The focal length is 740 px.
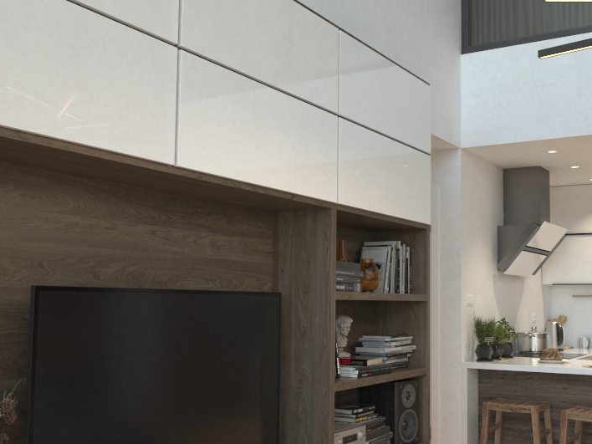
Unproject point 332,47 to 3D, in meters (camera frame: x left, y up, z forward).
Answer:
(-0.16, 0.76, 3.23)

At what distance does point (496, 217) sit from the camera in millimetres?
5968

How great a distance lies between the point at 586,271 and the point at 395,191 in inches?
151

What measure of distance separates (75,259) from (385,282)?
1.79 meters

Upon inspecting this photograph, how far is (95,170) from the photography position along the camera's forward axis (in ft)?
7.76

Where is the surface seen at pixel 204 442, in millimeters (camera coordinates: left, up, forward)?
(334, -809, 2722)

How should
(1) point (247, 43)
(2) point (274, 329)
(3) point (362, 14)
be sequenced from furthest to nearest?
(3) point (362, 14) → (2) point (274, 329) → (1) point (247, 43)

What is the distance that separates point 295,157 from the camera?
2956mm

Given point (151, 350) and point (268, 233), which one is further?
point (268, 233)

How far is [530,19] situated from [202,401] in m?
3.83

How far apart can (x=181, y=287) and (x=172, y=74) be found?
0.85 m

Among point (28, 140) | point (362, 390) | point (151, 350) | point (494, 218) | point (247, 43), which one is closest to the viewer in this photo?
point (28, 140)

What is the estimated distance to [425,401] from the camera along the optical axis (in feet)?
12.9

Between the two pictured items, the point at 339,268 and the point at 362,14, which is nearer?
the point at 339,268

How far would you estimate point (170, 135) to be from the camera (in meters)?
2.38

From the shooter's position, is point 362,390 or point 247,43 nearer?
point 247,43

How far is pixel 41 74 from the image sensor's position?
1.99 m

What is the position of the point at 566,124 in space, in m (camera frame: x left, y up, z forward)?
(-1.84, 0.67, 4.96)

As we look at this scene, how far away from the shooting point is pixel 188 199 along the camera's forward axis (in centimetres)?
292

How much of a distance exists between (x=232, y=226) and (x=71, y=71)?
47.2 inches

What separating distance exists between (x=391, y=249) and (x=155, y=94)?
1879 mm

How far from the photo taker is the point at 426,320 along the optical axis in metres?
3.97

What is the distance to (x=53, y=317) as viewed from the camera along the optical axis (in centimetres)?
221
